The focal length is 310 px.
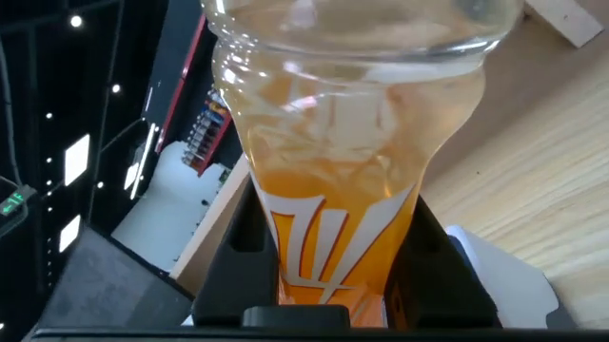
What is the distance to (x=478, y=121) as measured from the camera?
1.005 feet

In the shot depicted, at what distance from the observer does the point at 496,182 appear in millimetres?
247

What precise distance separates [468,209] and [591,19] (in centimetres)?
16.5

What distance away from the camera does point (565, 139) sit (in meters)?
0.21

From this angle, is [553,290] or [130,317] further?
[130,317]

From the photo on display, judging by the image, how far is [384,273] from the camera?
3.29 inches

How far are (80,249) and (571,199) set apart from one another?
764mm

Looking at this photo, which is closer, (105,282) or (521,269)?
(521,269)

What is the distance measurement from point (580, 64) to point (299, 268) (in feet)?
0.91

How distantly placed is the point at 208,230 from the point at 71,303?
43.7 centimetres

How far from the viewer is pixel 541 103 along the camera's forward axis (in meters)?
0.25

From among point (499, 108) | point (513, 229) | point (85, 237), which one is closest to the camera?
point (513, 229)

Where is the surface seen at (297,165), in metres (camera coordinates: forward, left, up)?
(0.073, 0.001, 0.001)

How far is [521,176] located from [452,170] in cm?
7.6

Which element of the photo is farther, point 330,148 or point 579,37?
point 579,37

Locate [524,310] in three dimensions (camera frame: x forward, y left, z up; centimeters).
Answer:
(13.6, -9.7, -6.2)

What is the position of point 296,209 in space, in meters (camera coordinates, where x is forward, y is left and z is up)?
(0.075, 0.002, -0.010)

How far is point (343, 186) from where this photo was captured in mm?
73

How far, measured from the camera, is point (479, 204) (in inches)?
9.92

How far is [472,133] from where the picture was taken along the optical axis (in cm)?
30.5

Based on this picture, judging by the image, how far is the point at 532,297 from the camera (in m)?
0.15

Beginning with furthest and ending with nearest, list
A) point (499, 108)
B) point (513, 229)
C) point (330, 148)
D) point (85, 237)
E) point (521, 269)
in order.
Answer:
point (85, 237), point (499, 108), point (513, 229), point (521, 269), point (330, 148)
